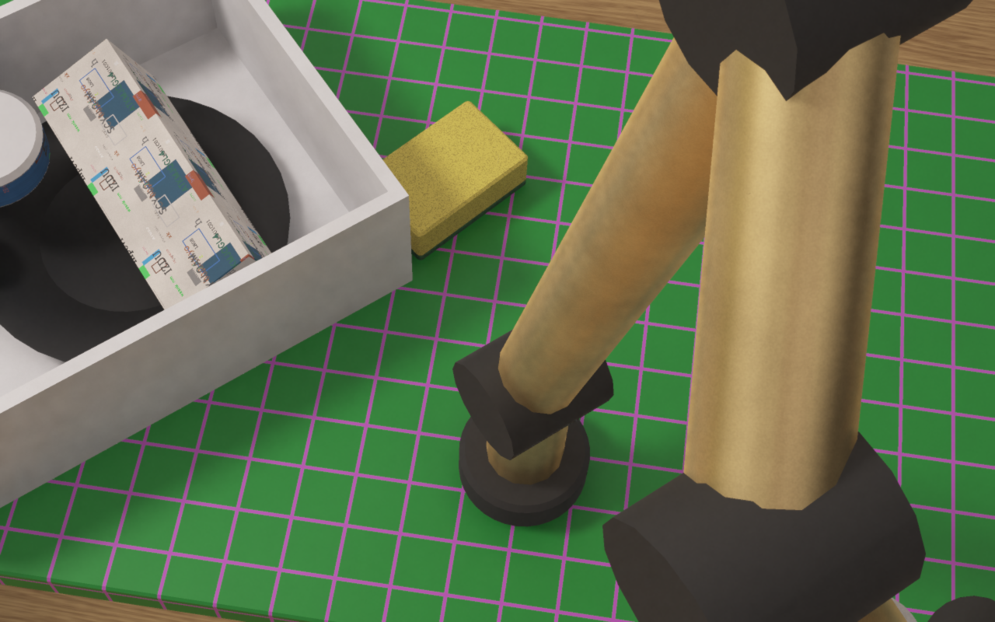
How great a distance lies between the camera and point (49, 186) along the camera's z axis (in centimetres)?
114.5

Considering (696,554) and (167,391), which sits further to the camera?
(167,391)

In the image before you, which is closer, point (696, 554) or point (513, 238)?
point (696, 554)

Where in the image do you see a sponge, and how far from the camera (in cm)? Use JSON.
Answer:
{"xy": [455, 175], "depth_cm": 112.7}

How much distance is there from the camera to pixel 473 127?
114.9 cm

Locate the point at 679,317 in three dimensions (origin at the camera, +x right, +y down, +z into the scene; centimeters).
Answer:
(13.8, 0.5, 111.9)

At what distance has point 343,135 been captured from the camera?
3.446ft

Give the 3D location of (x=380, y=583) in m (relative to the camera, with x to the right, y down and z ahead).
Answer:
(-0.080, 0.187, 1.015)

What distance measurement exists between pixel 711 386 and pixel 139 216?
664 millimetres

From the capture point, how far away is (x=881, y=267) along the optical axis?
1145 mm

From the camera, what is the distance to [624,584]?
49.2cm

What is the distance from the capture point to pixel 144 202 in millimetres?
1035

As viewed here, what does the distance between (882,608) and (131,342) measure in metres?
0.604

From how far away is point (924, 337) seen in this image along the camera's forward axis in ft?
3.665

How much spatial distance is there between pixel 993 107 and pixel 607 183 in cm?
71.7

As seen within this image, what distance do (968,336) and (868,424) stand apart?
113mm

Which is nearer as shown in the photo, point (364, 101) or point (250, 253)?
point (250, 253)

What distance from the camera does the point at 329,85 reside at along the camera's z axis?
1.210m
